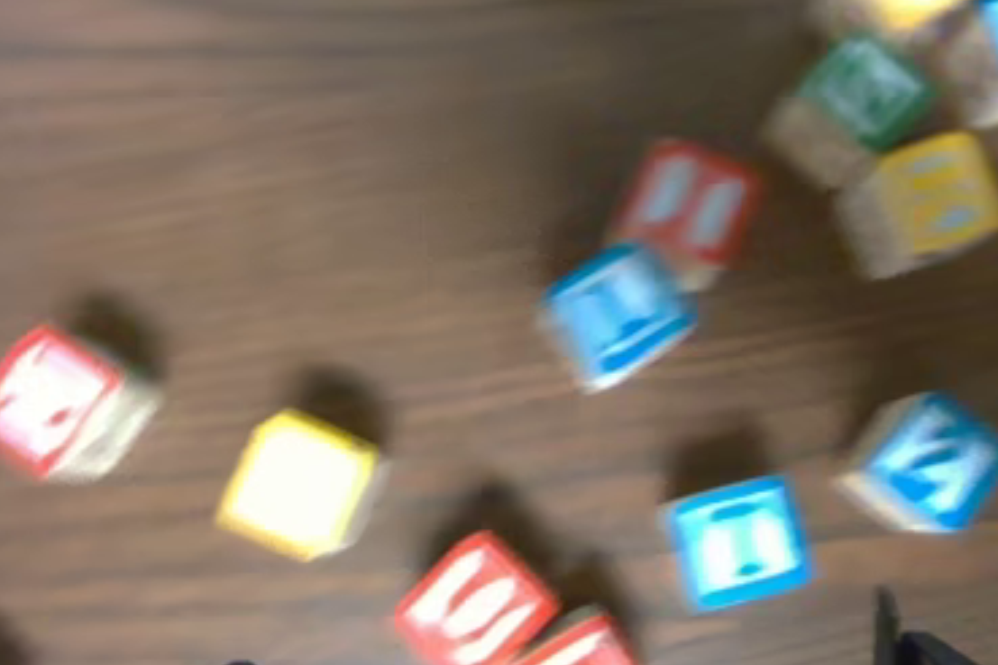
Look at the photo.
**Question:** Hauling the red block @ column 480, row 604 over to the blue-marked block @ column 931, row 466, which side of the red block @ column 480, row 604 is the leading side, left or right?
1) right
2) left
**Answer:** 1)

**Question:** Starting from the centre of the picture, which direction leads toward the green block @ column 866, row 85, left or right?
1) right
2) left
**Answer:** 1)

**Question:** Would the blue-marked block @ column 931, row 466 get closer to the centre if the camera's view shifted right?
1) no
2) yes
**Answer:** 2)

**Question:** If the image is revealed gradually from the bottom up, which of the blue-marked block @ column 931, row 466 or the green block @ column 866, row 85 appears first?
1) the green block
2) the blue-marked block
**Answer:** 2)

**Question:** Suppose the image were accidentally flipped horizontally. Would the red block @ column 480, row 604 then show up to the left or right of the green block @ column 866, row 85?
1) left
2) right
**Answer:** 2)

